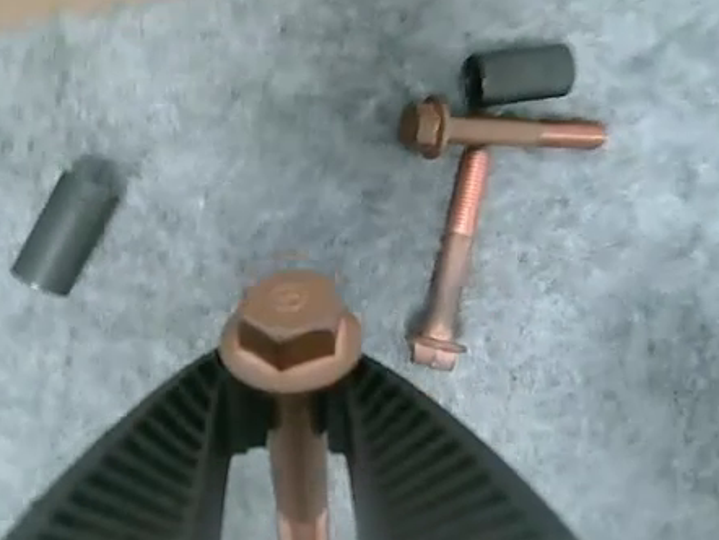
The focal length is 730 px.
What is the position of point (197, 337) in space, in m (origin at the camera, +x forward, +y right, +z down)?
(0.237, -0.052, 0.022)

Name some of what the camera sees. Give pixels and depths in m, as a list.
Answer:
- copper bolt (290, 334): 0.109 m

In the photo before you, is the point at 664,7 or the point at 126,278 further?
the point at 664,7

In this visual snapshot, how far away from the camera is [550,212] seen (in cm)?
26.8

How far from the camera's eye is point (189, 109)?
9.07 inches

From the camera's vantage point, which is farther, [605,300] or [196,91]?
[605,300]

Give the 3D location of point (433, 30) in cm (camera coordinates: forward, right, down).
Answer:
(25.0, 2.5, -8.2)

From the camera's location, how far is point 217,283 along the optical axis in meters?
0.238

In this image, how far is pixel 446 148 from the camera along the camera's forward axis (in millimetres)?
254

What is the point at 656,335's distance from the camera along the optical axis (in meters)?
0.284

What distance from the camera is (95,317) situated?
0.748 ft

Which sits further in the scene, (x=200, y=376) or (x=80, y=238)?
(x=80, y=238)

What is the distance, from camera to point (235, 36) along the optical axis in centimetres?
23.2

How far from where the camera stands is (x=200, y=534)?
0.086 m

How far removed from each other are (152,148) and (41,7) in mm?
51

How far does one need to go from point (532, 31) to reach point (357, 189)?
0.280 ft

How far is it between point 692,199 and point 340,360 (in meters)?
0.218
